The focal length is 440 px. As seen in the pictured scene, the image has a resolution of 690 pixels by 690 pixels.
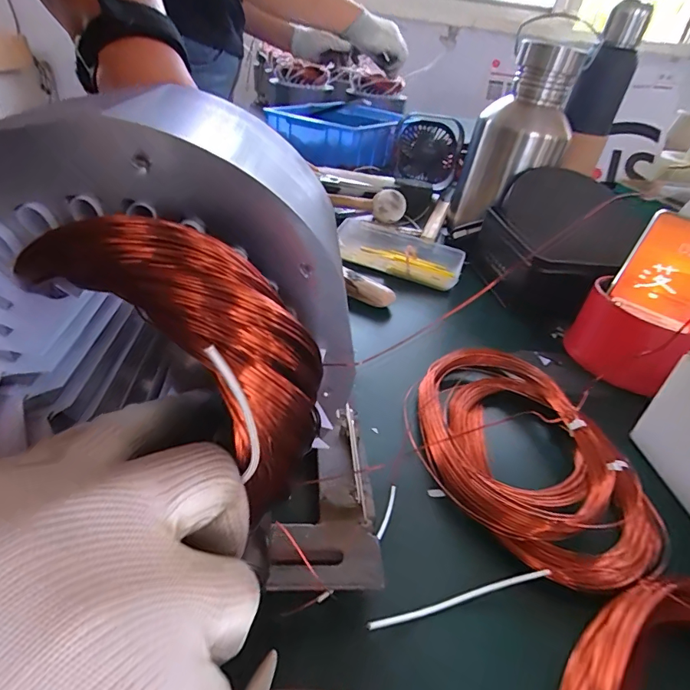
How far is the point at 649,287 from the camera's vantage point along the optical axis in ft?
1.359

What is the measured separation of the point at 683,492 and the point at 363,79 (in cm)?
106.3

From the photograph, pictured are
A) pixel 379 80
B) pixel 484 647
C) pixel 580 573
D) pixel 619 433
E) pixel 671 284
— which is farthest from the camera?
pixel 379 80

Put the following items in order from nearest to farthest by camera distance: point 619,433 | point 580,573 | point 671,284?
point 580,573 < point 619,433 < point 671,284

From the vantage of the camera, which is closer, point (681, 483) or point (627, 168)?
point (681, 483)

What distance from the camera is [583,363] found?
41.0 centimetres

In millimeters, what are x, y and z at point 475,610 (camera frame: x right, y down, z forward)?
(65, 132, 217)

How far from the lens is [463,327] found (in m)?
0.462

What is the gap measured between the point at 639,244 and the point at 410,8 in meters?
1.573

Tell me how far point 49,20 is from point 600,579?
221.2cm

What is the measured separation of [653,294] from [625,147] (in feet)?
1.910

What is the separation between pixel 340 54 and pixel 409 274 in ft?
2.623

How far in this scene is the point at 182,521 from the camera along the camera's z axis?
0.114m

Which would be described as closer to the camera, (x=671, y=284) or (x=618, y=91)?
(x=671, y=284)

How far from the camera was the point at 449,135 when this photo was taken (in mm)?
788

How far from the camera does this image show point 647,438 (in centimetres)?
32.3

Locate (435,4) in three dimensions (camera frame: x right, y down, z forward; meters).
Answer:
(0.313, -1.171, 1.506)

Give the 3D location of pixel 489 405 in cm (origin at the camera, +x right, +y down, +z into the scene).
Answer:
(11.6, 4.8, 35.2)

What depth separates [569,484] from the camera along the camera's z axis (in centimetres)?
27.3

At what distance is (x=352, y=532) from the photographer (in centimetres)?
21.2

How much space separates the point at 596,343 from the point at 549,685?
0.949 feet

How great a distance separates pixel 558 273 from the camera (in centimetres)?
43.3

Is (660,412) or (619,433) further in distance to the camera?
(619,433)
